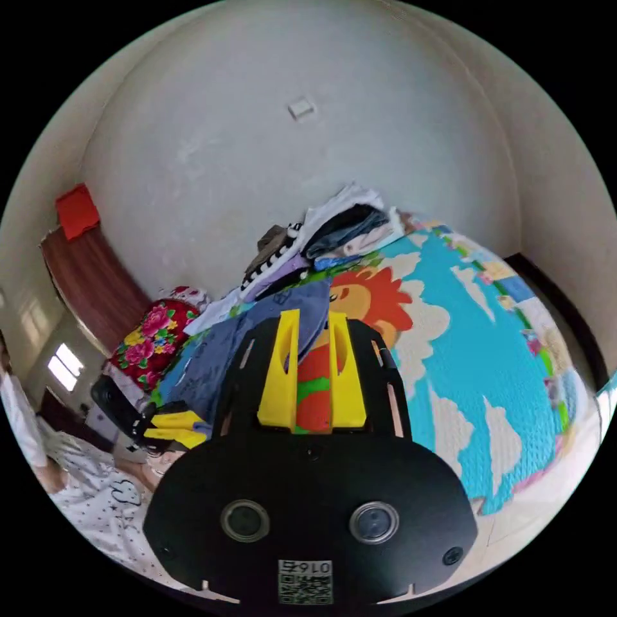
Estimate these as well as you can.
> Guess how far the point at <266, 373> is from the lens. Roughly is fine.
7 cm.
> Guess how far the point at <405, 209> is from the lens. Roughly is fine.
71 cm.
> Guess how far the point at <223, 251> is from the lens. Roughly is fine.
101 cm.
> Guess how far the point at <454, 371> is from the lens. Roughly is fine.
19 cm.
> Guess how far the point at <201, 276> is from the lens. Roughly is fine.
116 cm.
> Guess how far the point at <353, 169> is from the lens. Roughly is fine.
64 cm.
